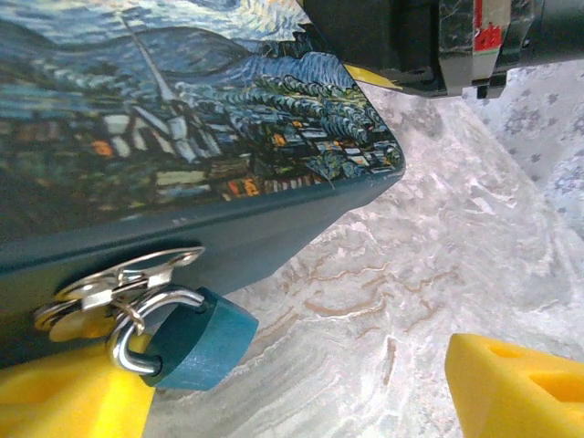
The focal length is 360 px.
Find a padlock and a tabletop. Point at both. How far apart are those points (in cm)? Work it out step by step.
Padlock: at (203, 340), depth ≈ 7.9 cm
Tabletop: at (411, 275), depth ≈ 21.3 cm
Gap in the image plane ≈ 8.9 cm
Depth gap = 21.3 − 7.9 = 13.4 cm
Total distance = √(gap in the image plane² + depth gap²) = √(8.9² + 13.4²) = 16.1 cm
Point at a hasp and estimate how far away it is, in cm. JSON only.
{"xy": [138, 275], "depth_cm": 5.6}
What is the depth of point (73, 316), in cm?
6.0
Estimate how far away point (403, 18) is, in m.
0.122
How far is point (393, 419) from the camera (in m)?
0.149
